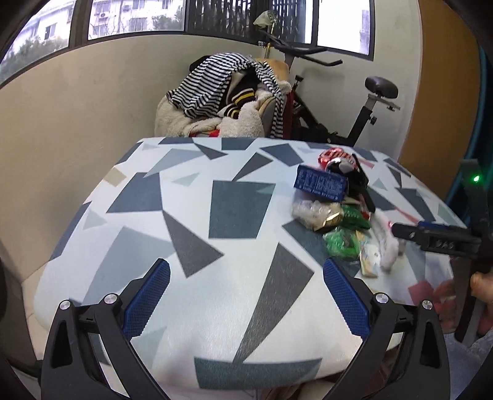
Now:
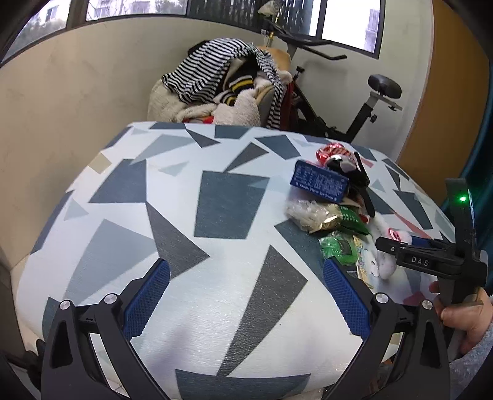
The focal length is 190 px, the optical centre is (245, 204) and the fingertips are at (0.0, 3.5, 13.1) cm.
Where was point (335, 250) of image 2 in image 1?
[339, 243]
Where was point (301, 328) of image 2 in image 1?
[311, 314]
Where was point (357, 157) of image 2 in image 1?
[355, 158]
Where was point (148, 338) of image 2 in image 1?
[168, 330]
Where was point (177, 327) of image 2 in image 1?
[195, 319]
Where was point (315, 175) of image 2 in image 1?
[316, 177]
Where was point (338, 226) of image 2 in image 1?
[340, 222]
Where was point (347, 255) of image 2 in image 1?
[350, 248]
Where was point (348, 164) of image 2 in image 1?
[346, 166]
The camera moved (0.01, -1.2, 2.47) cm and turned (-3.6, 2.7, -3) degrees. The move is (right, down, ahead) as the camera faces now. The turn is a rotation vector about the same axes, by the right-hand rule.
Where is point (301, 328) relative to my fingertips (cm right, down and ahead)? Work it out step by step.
In image 1: (311, 314)
Lens distortion: too large to triangulate
Depth ≈ 15.0 cm
Right of the camera ≈ 5.5 cm
Down from the camera ≈ 12.0 cm
Offset = (right, down, depth) − fingertips = (5.5, 12.0, 15.0) − (0.0, 3.5, 13.1) = (5.5, 8.5, 1.9) cm
Would the fingertips close on that exact spot? no
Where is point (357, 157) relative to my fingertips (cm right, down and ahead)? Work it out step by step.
In image 1: (355, 158)
Lens distortion: too large to triangulate
Depth ≈ 27.3 cm
Right of the camera ≈ 19.0 cm
Down from the camera ≈ -8.0 cm
Offset = (right, down, depth) − fingertips = (19.0, -8.0, 27.3) − (0.0, 3.5, 13.1) = (19.0, -11.5, 14.2) cm
Would the fingertips close on that exact spot? no
